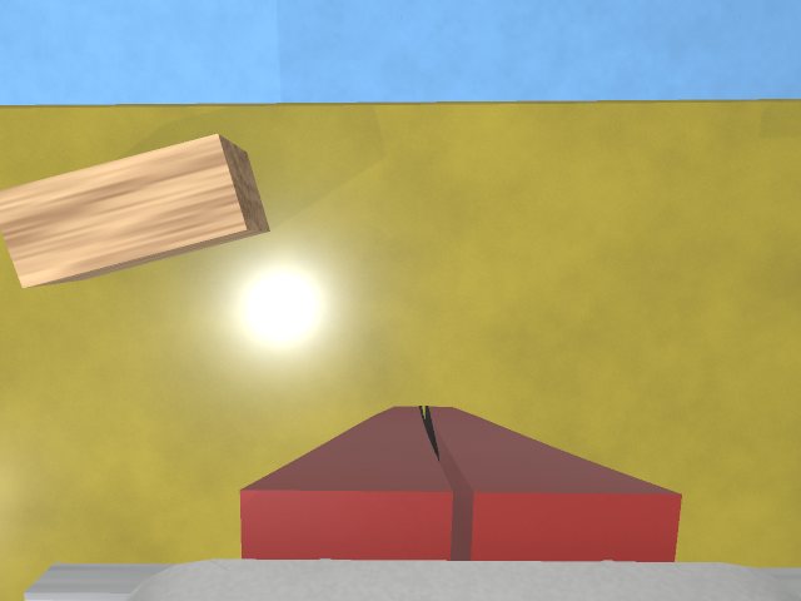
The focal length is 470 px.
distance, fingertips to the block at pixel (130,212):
15.1 centimetres
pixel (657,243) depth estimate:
24.5 centimetres
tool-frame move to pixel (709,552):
17.5 centimetres to the right; 13.0 centimetres down; 12.0 centimetres forward
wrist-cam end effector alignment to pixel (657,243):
13.1 centimetres to the right; 4.8 centimetres up
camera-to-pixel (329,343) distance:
24.5 centimetres
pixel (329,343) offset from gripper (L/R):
4.1 centimetres to the left
